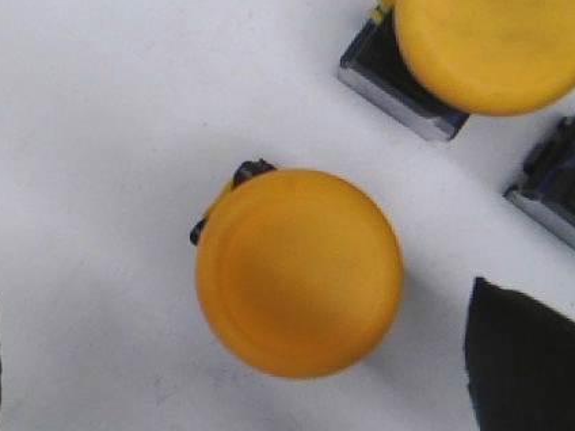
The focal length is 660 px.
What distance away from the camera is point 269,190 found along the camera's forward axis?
0.122 m

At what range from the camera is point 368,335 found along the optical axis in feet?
0.405

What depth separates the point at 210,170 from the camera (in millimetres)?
193

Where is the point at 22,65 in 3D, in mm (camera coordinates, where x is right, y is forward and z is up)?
(-78, 188, 44)

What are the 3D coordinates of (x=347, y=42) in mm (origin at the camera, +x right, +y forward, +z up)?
(17, 193, 50)

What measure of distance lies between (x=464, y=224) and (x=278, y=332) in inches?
3.74

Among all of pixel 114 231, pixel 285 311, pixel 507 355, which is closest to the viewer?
pixel 507 355

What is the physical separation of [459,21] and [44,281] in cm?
13.5

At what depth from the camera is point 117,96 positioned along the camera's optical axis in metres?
0.190

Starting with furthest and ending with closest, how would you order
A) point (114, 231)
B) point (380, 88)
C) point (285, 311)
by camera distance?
point (114, 231) > point (380, 88) > point (285, 311)

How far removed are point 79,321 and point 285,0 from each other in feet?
0.367

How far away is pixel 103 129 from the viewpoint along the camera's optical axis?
191mm

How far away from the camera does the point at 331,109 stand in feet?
0.637

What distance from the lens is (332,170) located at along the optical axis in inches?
7.69

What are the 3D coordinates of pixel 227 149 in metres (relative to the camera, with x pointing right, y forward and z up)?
(-0.018, 0.193, 0.019)

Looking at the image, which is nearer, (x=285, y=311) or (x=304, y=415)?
(x=285, y=311)

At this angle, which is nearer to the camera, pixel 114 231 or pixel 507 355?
pixel 507 355

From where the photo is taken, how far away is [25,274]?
19.1 centimetres

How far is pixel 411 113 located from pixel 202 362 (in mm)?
92

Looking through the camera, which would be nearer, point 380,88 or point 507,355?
point 507,355

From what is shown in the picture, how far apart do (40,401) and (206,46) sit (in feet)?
0.378

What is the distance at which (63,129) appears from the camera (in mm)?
190

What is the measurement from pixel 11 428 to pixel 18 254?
5.1 cm
